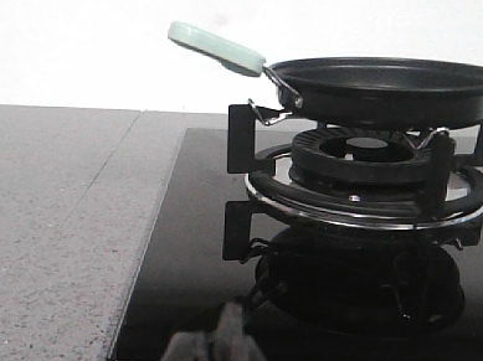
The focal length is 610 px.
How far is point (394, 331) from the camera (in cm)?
28.1
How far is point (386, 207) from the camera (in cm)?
38.7
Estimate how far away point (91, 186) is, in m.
0.467
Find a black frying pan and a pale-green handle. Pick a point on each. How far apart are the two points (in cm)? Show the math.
Black frying pan: pixel (376, 93), depth ≈ 35.7 cm
Pale-green handle: pixel (239, 58), depth ≈ 37.5 cm
Difference across the image ≈ 8.4 cm
Depth difference = 37.5 - 35.7 = 1.8 cm
Distance = sqrt(difference across the image^2 + depth difference^2) = sqrt(8.4^2 + 1.8^2) = 8.6 cm
